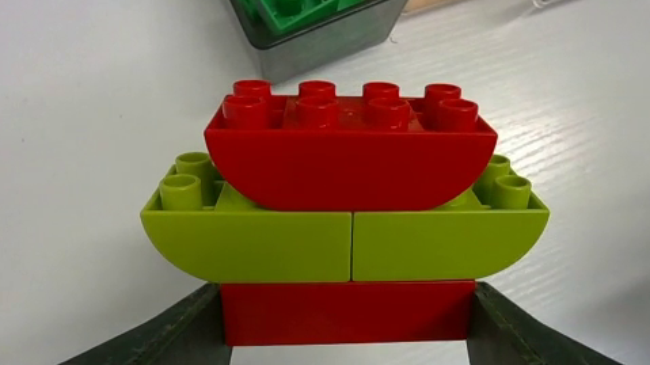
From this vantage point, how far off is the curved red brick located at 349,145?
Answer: 11.1 centimetres from the camera.
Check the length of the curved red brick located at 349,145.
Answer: 6.1 centimetres, roughly.
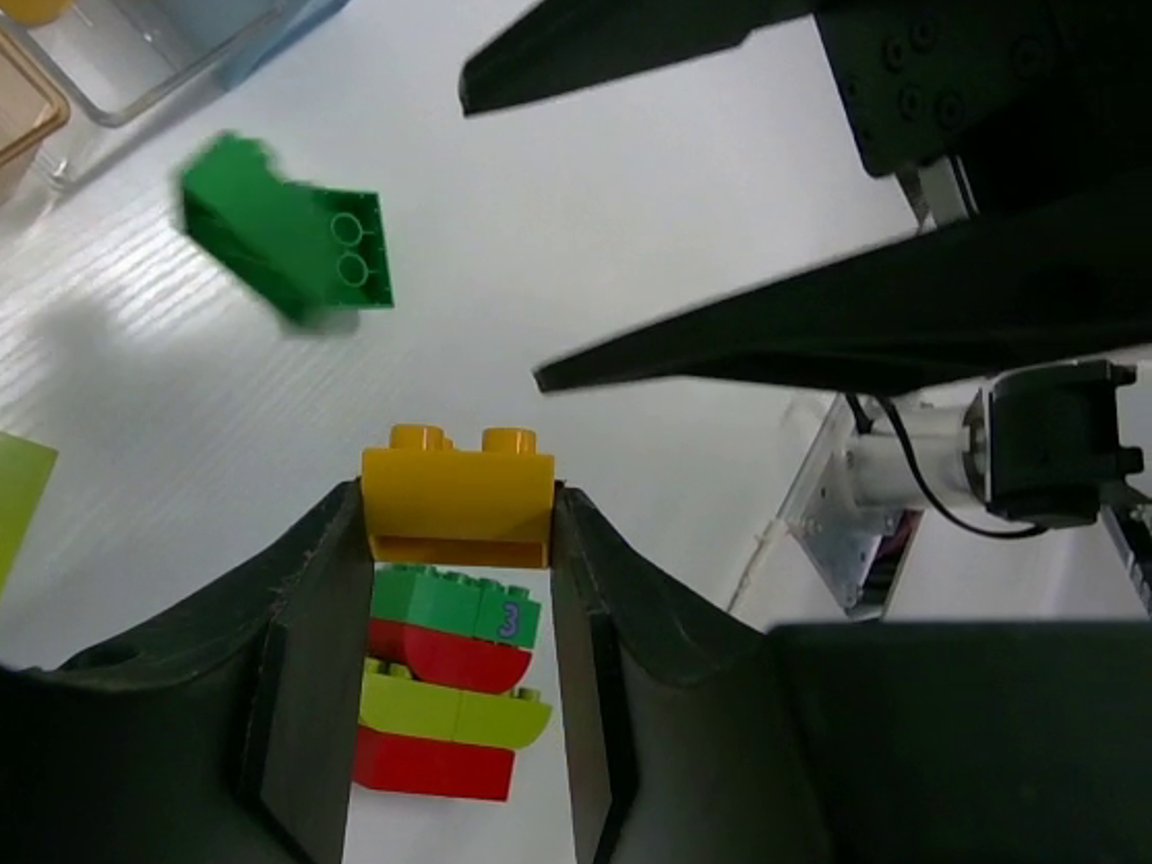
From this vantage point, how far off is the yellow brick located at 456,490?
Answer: 13.4 centimetres from the camera.
